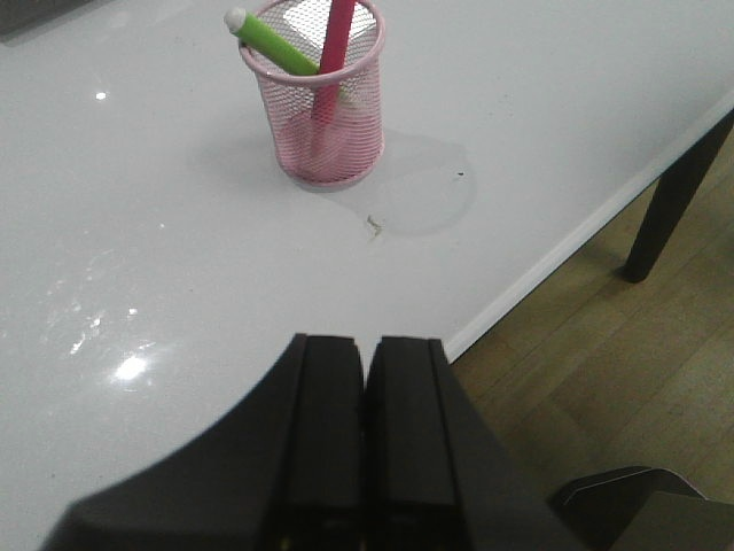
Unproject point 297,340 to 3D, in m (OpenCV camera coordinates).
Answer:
(-0.014, 0.018, 0.114)

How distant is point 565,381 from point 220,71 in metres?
0.858

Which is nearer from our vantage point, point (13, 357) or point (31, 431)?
point (31, 431)

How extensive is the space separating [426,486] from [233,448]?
0.086 feet

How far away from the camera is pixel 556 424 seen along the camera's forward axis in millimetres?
1014

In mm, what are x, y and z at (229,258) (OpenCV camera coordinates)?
(-91, 6, 371)

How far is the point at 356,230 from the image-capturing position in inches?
14.89

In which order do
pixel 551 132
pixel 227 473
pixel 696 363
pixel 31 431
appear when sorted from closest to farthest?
1. pixel 227 473
2. pixel 31 431
3. pixel 551 132
4. pixel 696 363

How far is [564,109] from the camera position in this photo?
42.8 cm

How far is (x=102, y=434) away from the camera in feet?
1.028

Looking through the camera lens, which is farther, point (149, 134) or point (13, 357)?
point (149, 134)

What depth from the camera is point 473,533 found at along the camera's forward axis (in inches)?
2.53

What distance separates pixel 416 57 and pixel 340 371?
40.9 cm

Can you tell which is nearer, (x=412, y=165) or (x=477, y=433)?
(x=477, y=433)

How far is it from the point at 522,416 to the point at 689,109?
728 millimetres

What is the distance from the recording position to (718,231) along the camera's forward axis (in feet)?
3.968

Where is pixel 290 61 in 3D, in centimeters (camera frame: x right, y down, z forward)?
(-4.8, -11.7, 35.1)

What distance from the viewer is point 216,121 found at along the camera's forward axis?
1.441 feet

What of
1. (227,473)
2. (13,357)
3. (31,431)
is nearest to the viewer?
(227,473)

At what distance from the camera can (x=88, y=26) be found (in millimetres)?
511

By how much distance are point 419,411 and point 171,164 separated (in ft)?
1.225

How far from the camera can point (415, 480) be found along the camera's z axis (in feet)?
0.239

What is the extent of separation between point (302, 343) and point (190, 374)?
24.1 cm
